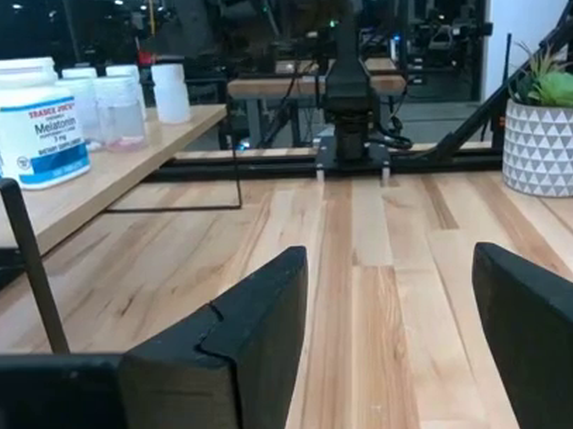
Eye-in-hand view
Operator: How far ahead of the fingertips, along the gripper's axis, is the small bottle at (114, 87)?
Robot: roughly 29.1 cm
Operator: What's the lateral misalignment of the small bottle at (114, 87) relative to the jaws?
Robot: 20.7 cm to the left
